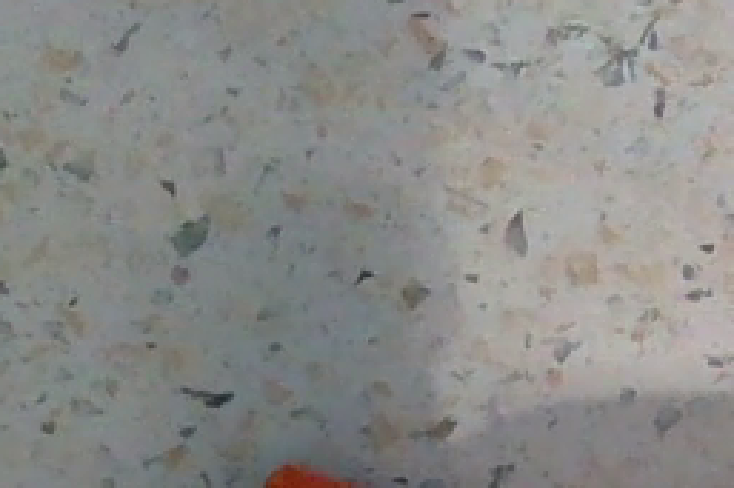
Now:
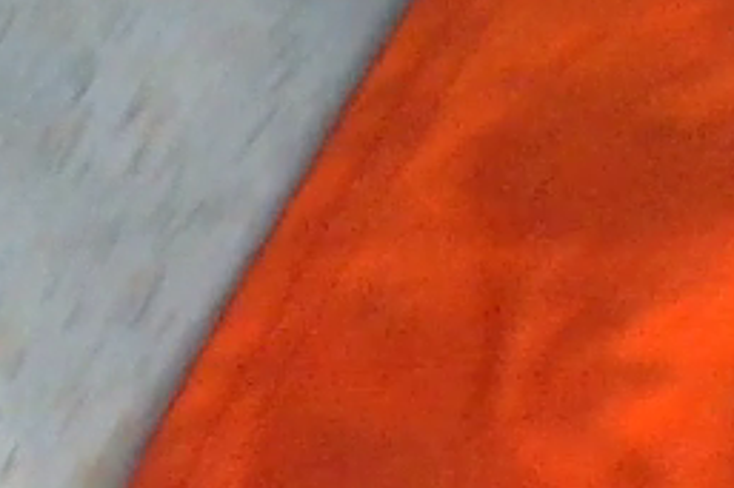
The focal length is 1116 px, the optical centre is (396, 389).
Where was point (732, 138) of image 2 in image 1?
out of view
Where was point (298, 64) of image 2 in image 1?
out of view
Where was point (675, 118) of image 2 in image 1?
out of view
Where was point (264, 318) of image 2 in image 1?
out of view
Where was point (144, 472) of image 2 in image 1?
out of view
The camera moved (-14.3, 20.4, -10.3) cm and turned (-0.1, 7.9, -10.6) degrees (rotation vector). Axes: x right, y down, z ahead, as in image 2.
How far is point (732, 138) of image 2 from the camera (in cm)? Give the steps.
In image 1: out of view, so can't triangulate
Estimated depth ≈ 22.2 cm
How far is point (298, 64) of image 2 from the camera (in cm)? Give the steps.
In image 1: out of view, so can't triangulate
Estimated depth ≈ 20.4 cm
